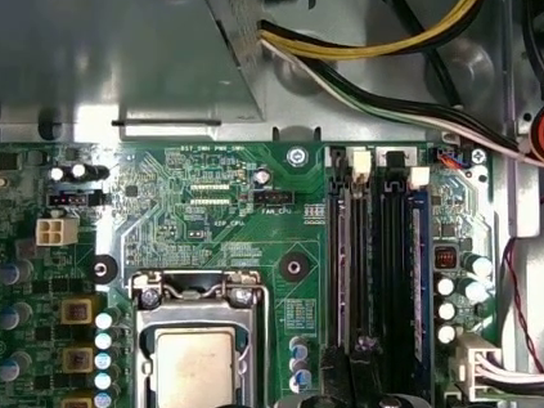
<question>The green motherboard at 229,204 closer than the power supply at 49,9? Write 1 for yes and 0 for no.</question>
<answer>0</answer>
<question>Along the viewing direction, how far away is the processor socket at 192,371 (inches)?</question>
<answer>7.9 in</answer>
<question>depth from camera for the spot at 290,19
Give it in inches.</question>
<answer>8.3 in</answer>
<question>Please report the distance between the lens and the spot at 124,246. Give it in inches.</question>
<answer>8.1 in</answer>
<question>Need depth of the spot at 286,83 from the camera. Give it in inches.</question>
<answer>8.3 in</answer>
